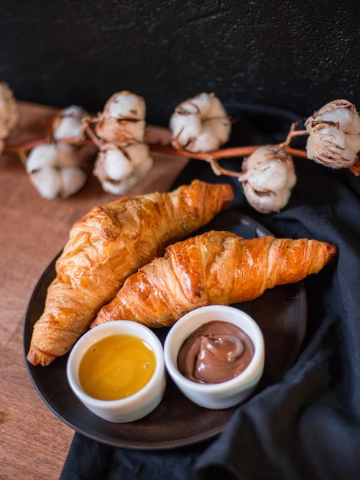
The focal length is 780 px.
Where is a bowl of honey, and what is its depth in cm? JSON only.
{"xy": [118, 370], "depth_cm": 53.8}
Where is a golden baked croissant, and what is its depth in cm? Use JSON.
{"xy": [213, 274], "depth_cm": 56.3}
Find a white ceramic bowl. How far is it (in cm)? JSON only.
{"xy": [224, 388], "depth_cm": 50.5}
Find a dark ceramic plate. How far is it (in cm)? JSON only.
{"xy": [175, 406], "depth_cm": 54.4}
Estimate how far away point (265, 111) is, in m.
0.70
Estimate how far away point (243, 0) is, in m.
0.64
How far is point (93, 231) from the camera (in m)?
0.60
